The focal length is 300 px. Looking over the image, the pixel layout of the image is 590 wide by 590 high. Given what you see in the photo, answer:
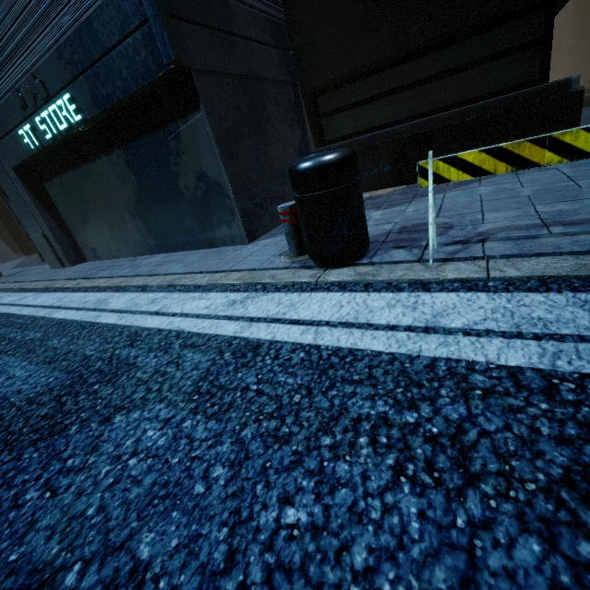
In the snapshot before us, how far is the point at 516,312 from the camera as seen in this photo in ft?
5.09

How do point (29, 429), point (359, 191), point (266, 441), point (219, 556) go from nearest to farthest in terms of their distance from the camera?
point (219, 556)
point (266, 441)
point (29, 429)
point (359, 191)

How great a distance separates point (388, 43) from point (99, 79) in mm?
4262

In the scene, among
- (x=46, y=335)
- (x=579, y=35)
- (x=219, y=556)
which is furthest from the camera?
(x=579, y=35)

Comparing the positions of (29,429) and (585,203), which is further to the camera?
(585,203)

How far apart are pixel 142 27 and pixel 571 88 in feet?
17.9

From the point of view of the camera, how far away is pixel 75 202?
5910 millimetres

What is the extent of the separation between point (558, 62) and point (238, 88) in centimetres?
9526

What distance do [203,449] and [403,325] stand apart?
3.94ft

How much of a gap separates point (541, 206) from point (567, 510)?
2814mm

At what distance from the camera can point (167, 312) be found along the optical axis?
283cm

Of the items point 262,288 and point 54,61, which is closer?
point 262,288

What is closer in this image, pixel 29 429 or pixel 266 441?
pixel 266 441

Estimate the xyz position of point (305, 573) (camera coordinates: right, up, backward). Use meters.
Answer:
(0.03, -0.76, -0.80)

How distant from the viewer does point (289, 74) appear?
5.25m

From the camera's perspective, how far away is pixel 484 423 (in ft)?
3.45

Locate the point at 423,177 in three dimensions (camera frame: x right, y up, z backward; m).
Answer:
(0.97, 0.88, -2.22)

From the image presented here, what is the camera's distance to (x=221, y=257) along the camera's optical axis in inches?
158

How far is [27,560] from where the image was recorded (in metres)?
1.02

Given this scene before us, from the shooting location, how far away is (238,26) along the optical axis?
411 centimetres

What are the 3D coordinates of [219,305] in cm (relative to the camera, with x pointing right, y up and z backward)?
(-67, -10, -264)

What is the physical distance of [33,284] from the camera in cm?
611

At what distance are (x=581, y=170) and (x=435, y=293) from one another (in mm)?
3179
